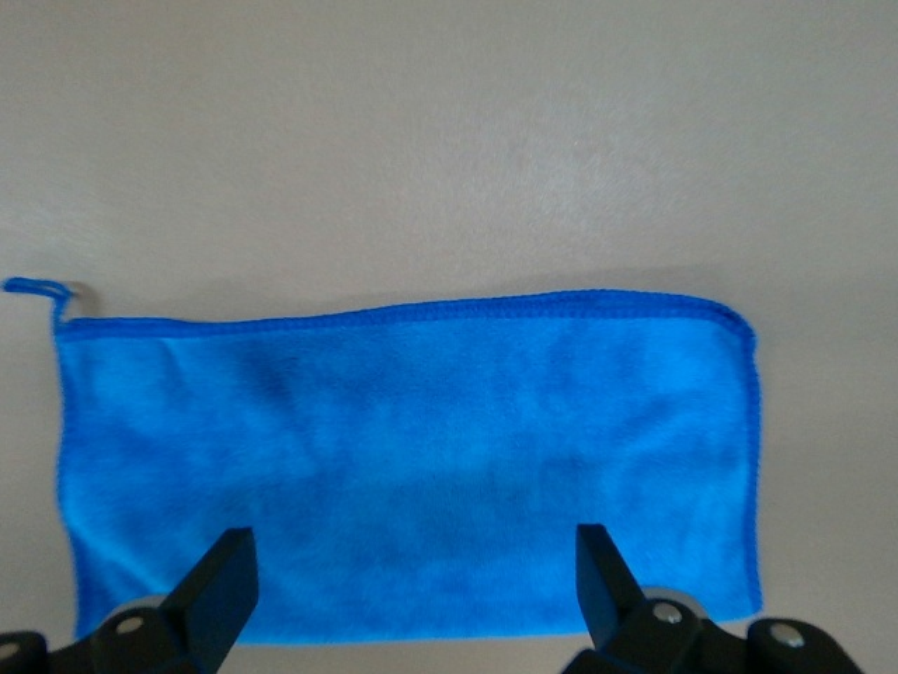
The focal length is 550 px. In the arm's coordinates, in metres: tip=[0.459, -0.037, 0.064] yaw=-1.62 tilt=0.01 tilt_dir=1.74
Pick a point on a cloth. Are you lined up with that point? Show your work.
Cloth: at (413, 455)
Going straight down, the gripper lands at: (427, 461)
Offset right in the picture: about -0.006 m
Offset up in the picture: about 0.004 m
Picture right, in the arm's axes = (cos(yaw), sin(yaw)) = (cos(-1.62), sin(-1.62)) = (-0.049, -0.999)
Picture up, in the arm's axes = (-sin(yaw), cos(yaw)) = (0.999, -0.049)
Move = offset right * picture right + offset up * picture up = -0.006 * (-0.049, -0.999) + 0.004 * (0.999, -0.049) = (0.004, 0.006) m
Target = tip + move = (0.459, -0.037) + (0.004, 0.006) = (0.463, -0.031) m
Length of the move = sqrt(0.004^2 + 0.006^2) = 0.007 m
Lined up (within 0.02 m)? 0.007 < 0.02, so yes
